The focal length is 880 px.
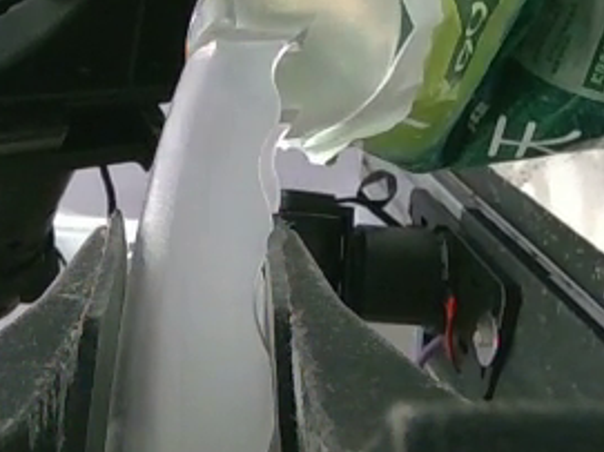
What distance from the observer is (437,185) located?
63.1 cm

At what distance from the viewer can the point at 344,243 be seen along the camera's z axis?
0.545 m

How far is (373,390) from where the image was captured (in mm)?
84

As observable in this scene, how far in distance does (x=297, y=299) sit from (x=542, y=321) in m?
0.368

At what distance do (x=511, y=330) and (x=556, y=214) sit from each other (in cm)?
7.8

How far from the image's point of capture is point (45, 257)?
0.366 meters

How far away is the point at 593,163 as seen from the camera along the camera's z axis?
0.406m

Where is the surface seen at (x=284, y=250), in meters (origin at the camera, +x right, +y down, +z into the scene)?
(-0.003, 0.003, 0.133)

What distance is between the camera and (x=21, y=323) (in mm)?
102

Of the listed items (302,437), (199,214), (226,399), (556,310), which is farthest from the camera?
(556,310)

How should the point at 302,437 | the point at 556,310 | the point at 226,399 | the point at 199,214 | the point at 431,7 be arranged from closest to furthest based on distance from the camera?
the point at 302,437 → the point at 226,399 → the point at 199,214 → the point at 431,7 → the point at 556,310

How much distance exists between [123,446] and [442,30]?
0.173 meters

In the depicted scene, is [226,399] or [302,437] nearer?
[302,437]

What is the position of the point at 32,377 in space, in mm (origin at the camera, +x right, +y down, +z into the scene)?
(-26, 15, 86)

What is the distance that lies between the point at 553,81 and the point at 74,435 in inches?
9.94

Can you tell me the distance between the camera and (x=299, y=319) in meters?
0.104

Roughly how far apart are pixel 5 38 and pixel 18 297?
0.134 meters

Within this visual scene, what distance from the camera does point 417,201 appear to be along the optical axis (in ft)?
2.136

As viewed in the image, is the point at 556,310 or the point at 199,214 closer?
the point at 199,214

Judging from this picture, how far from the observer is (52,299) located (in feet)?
0.362

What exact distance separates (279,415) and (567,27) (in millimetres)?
226

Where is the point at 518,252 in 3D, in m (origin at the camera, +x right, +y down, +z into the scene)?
(0.118, 0.014, 0.496)
